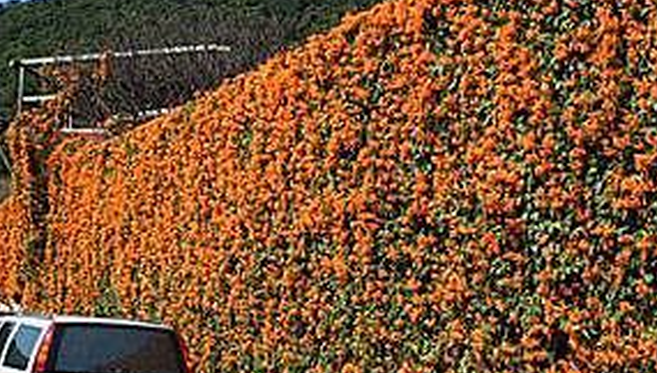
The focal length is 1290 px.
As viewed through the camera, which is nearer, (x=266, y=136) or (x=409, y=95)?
(x=409, y=95)

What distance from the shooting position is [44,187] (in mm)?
27335

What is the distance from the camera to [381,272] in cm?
1086

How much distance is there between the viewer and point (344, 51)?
39.2 feet

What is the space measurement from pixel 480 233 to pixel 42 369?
446 centimetres

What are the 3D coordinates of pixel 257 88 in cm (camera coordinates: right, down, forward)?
(-78, -107, 1408)

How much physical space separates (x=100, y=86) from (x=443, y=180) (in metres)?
30.9

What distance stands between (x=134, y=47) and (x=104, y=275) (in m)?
24.3

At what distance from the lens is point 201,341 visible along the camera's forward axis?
15421 mm

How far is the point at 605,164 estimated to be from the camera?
804 centimetres

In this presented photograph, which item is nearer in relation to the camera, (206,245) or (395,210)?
(395,210)

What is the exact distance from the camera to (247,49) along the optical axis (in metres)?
41.7

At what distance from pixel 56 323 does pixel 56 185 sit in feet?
45.6

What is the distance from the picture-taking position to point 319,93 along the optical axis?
12.3 meters

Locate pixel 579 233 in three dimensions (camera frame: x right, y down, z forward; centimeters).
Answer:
(158, 30, 815)

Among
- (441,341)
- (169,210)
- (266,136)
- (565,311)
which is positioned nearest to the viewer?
(565,311)

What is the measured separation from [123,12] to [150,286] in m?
44.0

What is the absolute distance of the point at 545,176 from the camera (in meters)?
8.55

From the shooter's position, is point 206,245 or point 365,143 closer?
point 365,143

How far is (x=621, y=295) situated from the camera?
7838mm

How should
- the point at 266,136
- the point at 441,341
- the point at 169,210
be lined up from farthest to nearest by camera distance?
the point at 169,210
the point at 266,136
the point at 441,341

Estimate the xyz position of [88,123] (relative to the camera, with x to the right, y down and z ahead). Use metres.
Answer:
(-7.49, -1.98, 40.32)

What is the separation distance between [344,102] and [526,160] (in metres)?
3.31
